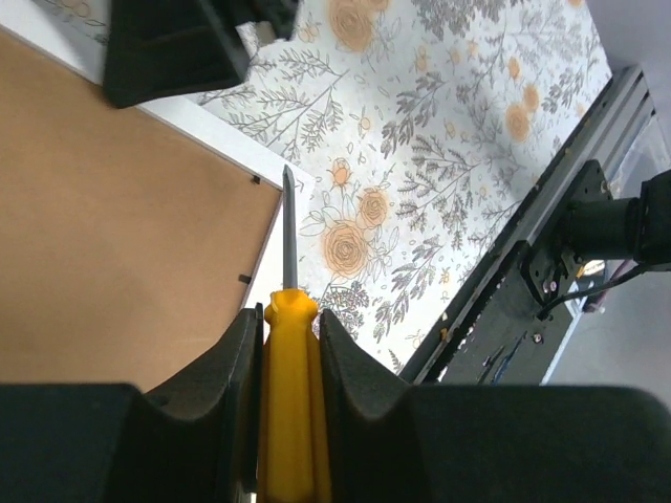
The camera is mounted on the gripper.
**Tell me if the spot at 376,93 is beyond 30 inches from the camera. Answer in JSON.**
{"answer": false}

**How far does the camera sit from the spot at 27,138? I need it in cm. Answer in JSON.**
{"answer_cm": 19.5}

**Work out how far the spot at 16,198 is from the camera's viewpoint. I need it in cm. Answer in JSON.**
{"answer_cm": 19.1}

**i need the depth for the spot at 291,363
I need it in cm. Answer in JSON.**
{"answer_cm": 11.5}

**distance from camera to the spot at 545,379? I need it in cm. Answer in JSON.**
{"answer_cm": 48.0}

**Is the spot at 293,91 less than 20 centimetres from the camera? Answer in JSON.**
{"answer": false}

